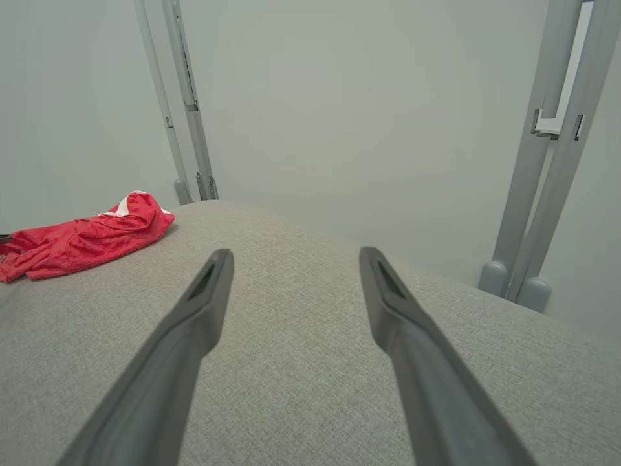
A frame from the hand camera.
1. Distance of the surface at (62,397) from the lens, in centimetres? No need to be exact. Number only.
24
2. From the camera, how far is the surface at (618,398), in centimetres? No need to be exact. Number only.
23
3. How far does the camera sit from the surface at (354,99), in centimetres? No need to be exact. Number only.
68
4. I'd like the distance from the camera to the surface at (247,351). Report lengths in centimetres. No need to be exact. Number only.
27
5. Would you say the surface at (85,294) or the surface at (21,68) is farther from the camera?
surface at (21,68)
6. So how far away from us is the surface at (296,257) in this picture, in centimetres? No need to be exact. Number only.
40
